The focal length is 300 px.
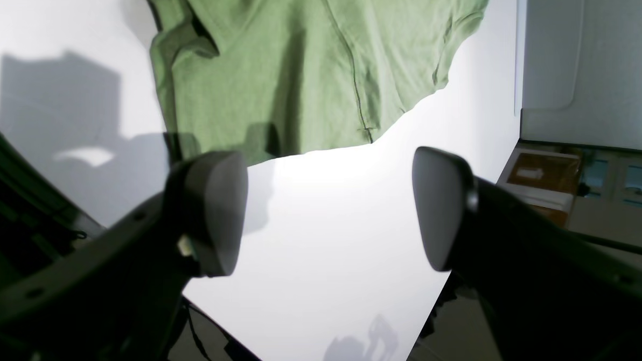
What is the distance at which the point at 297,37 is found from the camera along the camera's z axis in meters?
0.234

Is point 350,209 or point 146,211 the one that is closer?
point 146,211

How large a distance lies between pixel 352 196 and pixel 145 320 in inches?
10.13

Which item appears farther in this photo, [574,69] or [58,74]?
[574,69]

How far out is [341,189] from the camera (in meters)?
0.299

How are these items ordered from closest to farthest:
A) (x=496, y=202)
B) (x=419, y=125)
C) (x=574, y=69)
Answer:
(x=496, y=202) < (x=419, y=125) < (x=574, y=69)

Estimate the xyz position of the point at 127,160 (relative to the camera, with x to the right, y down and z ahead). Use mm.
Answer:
(-107, -11, 165)

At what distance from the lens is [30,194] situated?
0.141 m

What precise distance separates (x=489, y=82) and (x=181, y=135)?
0.576 metres

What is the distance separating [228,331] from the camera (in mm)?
237

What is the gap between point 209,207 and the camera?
7.9 centimetres

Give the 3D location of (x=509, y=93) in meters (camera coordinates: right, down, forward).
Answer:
(0.438, -0.202, 0.671)

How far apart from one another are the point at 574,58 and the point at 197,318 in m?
0.909

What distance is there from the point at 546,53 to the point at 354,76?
0.691 metres

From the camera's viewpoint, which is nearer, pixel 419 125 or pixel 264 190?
pixel 264 190

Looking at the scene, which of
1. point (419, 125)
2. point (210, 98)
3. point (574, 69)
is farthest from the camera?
point (574, 69)

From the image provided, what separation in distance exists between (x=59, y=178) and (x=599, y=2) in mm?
920

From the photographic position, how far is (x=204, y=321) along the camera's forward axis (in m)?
0.219

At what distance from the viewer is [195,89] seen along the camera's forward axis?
18.3cm

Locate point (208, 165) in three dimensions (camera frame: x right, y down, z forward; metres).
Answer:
(-0.030, -0.004, 0.081)

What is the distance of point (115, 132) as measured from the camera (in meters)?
0.159

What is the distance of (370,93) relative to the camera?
1.005ft
